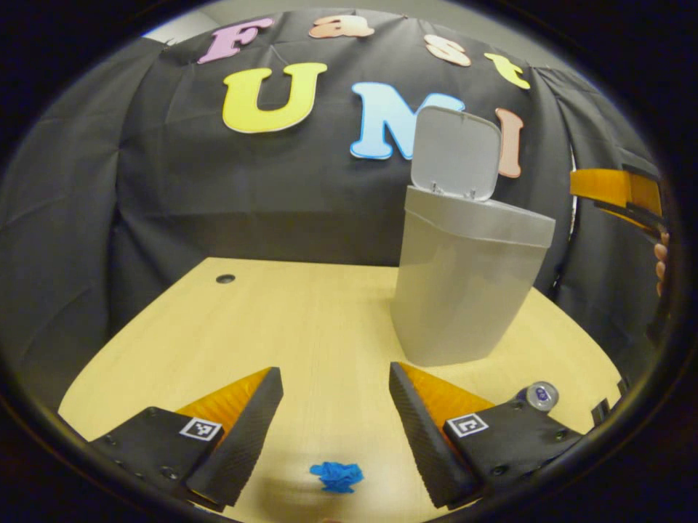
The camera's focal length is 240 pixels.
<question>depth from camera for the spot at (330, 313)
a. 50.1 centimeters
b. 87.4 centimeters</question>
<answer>a</answer>
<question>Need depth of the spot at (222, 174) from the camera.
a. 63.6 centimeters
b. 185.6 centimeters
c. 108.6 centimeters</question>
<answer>a</answer>
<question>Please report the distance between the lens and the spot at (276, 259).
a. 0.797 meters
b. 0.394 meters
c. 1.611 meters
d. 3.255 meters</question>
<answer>a</answer>
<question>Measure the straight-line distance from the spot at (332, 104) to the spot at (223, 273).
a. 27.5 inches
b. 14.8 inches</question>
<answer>a</answer>
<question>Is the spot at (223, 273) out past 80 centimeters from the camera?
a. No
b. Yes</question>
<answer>a</answer>
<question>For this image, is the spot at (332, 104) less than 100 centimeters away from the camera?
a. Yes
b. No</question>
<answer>a</answer>
